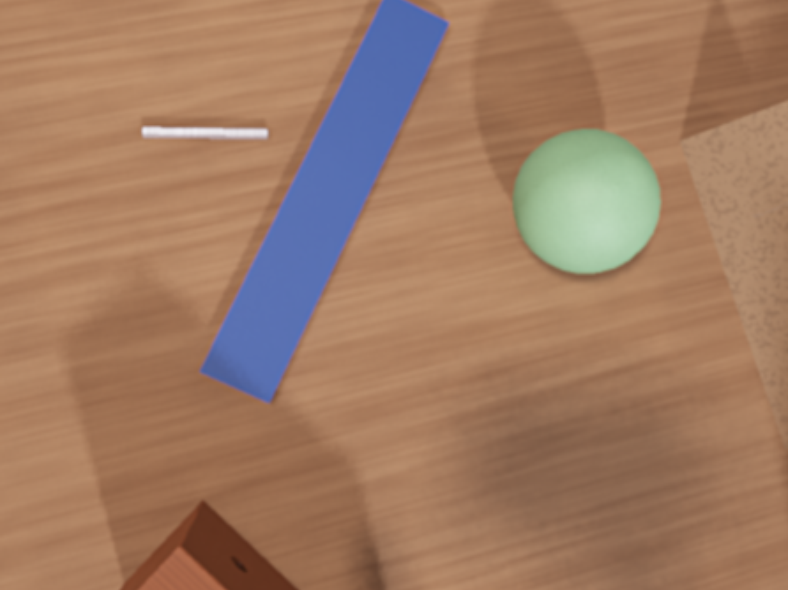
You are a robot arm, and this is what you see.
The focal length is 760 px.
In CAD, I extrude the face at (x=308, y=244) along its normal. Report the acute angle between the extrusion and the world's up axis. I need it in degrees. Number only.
0

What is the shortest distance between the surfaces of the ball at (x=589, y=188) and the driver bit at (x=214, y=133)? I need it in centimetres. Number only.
10

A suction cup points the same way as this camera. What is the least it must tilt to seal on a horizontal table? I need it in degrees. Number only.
8

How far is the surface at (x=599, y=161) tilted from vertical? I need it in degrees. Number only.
66

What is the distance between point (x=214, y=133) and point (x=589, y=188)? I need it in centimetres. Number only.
15

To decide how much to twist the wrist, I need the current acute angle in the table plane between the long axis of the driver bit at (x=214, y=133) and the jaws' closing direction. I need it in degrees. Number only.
2

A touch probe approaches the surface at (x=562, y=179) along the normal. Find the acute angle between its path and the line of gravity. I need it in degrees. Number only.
39

